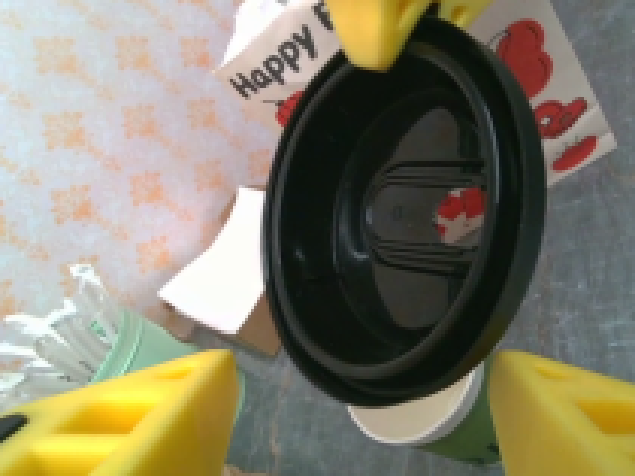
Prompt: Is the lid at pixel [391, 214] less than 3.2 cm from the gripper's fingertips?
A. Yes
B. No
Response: B.

